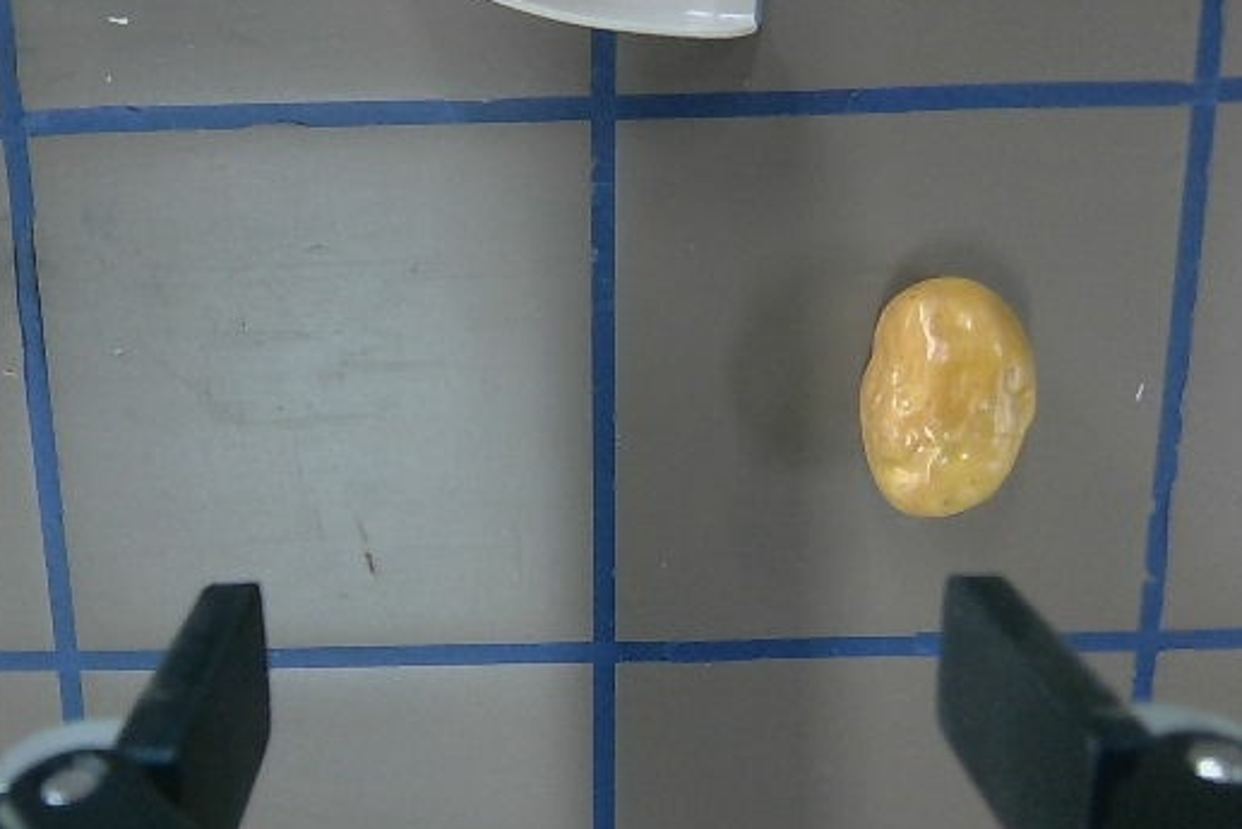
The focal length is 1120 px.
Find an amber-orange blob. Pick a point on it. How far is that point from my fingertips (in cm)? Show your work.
Where the fingertips would meet: at (602, 587), depth ≈ 15.9 cm
Amber-orange blob: at (952, 395), depth ≈ 42.2 cm
Forward = object depth - fingertip depth = 42.2 - 15.9 = 26.3 cm
Right of the fingertips ≈ 15.1 cm
Down from the fingertips ≈ -0.8 cm
Total distance = √(forward² + right² + down²) = √(26.3² + 15.1² + (-0.8)²) = 30.3 cm
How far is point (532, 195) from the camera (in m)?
0.457
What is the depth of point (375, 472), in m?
0.481
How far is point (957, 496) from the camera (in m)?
0.425
